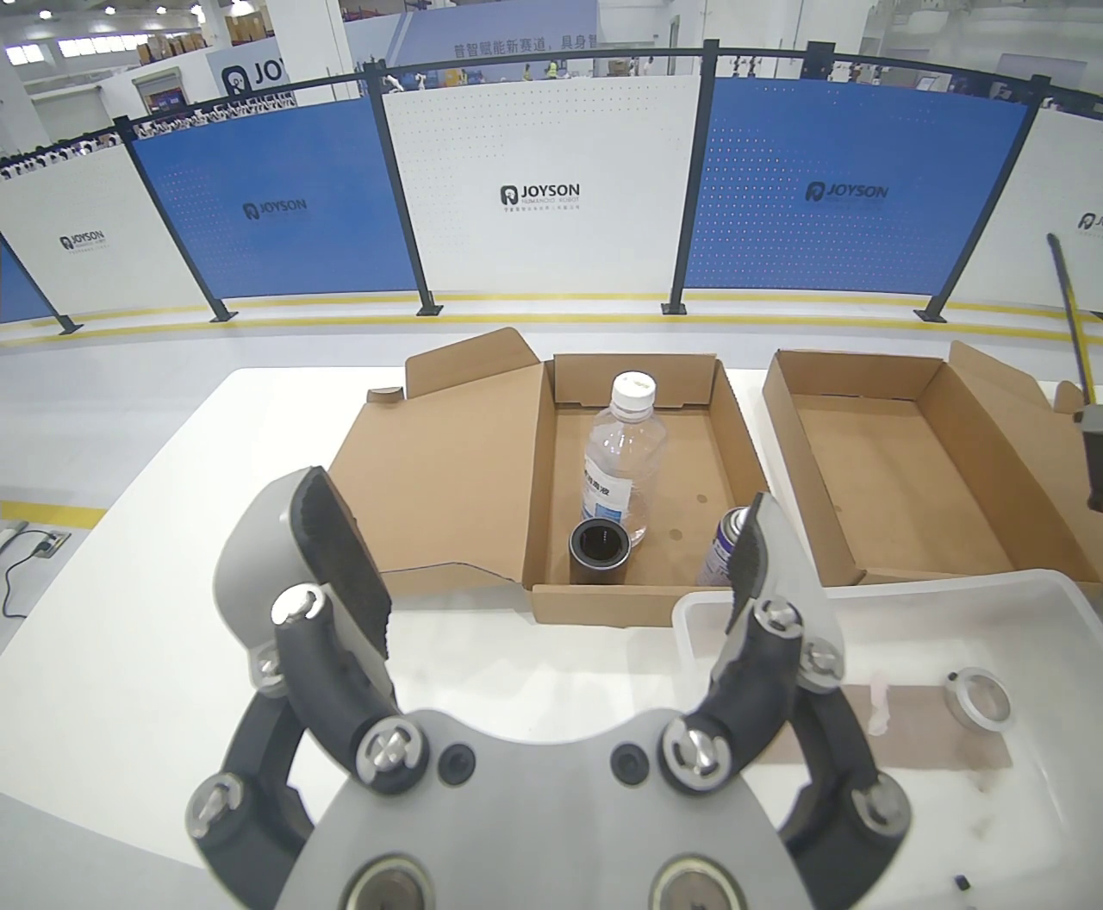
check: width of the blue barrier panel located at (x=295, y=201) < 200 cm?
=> Yep.
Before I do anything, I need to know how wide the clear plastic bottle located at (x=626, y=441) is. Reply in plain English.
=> Around 6 cm, I'd say.
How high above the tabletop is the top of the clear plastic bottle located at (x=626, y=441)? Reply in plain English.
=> It reaches 18 cm.
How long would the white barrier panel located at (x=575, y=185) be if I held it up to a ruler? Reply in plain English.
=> That's around 142 cm.
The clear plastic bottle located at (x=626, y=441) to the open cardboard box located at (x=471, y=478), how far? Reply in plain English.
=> Approximately 18 cm.
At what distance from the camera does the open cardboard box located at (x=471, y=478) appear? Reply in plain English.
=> It's roughly 42 cm from the lens.
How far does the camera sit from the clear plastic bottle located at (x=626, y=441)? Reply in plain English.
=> The camera is 31 cm from the clear plastic bottle located at (x=626, y=441).
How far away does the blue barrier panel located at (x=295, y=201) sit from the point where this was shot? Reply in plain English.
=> Approximately 216 cm.
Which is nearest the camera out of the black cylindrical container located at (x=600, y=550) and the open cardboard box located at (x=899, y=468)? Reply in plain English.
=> The black cylindrical container is closest.
